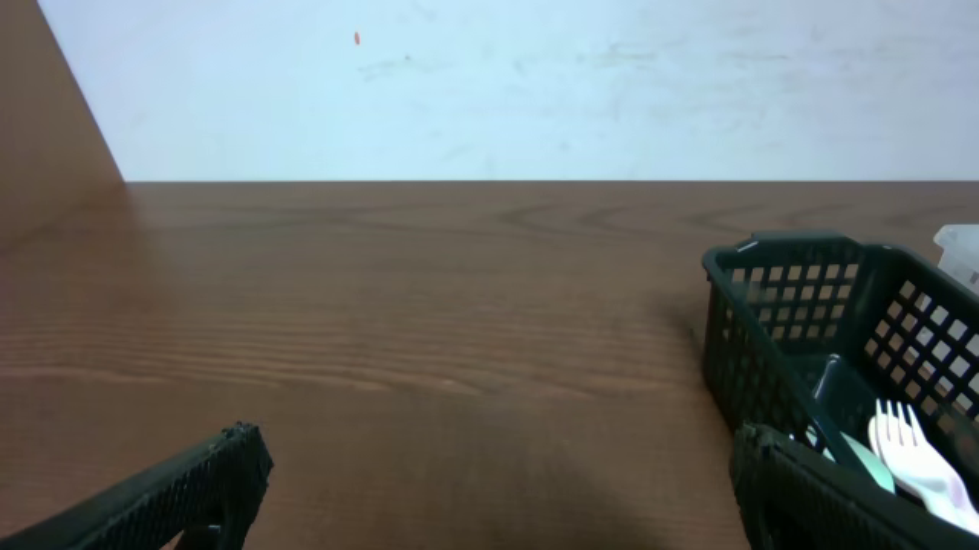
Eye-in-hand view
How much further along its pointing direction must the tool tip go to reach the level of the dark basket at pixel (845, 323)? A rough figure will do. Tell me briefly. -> Estimated 21 cm.
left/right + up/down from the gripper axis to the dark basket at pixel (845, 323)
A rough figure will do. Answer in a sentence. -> Move the gripper 23 cm right and 10 cm down.
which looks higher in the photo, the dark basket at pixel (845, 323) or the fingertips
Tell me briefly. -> The dark basket at pixel (845, 323) is higher in the photo.
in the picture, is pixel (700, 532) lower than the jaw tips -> Yes.
